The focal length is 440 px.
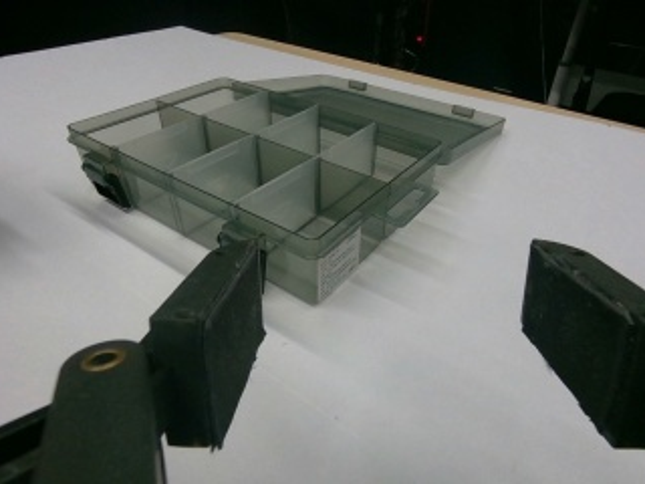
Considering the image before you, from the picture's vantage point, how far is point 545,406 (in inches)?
6.62

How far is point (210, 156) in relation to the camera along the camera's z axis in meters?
0.25

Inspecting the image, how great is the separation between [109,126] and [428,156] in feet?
0.67

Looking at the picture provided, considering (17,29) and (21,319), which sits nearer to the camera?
(21,319)

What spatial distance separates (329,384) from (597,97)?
1.30 meters

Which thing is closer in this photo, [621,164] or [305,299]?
[305,299]

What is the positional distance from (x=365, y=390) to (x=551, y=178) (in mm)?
236

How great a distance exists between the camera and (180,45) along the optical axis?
595 mm

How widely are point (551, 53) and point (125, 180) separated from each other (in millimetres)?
1611

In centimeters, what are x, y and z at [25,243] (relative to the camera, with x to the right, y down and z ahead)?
(-16.4, 0.1, 25.5)

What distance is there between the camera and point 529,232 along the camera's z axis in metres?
0.26

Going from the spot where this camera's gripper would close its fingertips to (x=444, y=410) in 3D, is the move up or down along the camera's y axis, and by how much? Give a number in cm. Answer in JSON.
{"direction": "down", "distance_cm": 6.0}

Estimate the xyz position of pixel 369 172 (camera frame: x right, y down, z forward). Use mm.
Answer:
(33, -48, 303)

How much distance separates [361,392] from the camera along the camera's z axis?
0.576 feet

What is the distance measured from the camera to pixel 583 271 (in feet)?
0.26

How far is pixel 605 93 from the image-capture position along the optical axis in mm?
1130

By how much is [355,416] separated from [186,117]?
0.23m

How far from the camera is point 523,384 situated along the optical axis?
177 millimetres

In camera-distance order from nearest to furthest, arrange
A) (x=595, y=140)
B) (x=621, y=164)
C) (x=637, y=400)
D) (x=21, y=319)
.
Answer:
1. (x=637, y=400)
2. (x=21, y=319)
3. (x=621, y=164)
4. (x=595, y=140)

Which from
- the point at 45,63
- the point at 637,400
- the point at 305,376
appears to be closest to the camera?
the point at 637,400

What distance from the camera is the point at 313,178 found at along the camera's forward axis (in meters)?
0.25

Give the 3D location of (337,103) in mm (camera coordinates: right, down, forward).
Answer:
(15, -133, 422)

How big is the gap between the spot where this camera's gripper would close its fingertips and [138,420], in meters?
0.07

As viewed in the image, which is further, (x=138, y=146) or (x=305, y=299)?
(x=138, y=146)

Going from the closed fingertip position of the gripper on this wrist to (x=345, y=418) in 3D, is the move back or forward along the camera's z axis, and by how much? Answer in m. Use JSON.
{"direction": "forward", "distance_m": 0.055}

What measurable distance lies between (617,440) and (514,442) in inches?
3.96

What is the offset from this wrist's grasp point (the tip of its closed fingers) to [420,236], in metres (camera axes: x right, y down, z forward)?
(0.041, -0.009, 0.147)
